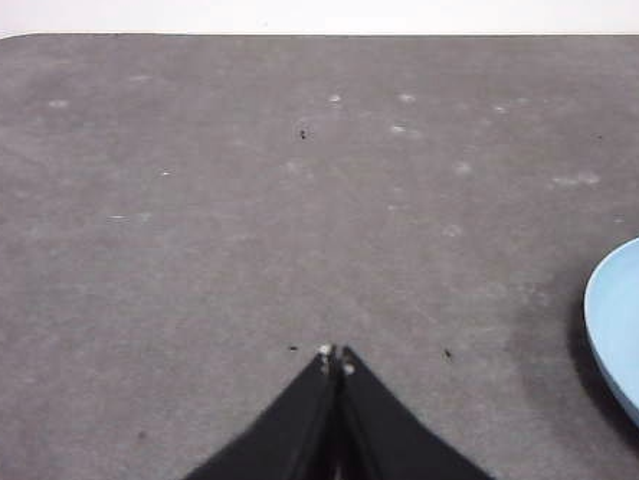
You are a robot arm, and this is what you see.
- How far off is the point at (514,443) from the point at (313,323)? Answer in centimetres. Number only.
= 11.1
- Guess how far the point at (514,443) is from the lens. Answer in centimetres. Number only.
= 26.4
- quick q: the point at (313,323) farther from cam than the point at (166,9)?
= No
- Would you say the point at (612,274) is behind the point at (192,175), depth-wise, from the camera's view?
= No
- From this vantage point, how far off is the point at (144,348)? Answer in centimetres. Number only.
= 31.2
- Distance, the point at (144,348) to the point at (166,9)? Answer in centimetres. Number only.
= 53.8
